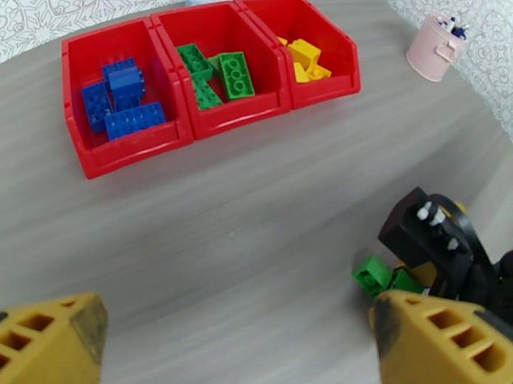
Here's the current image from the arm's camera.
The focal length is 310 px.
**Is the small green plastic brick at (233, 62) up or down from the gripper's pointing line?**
To aim directly at the small green plastic brick at (233, 62), the end effector must shift, in its own frame, up.

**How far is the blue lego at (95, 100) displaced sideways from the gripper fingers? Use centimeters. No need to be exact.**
Roughly 17 centimeters left for the blue lego at (95, 100).

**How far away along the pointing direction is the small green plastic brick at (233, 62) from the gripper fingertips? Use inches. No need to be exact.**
The small green plastic brick at (233, 62) is 13 inches ahead.

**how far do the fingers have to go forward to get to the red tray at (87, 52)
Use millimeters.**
312 millimeters ahead.

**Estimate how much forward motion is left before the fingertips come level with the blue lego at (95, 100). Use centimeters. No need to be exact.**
Around 28 centimeters forward.

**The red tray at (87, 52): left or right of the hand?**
Confirmed: left.

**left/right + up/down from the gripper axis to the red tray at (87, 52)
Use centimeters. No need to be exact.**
The alignment correction needed for the red tray at (87, 52) in the end effector's frame is 19 centimeters left and 6 centimeters up.

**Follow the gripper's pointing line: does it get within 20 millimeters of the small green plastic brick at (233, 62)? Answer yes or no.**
No

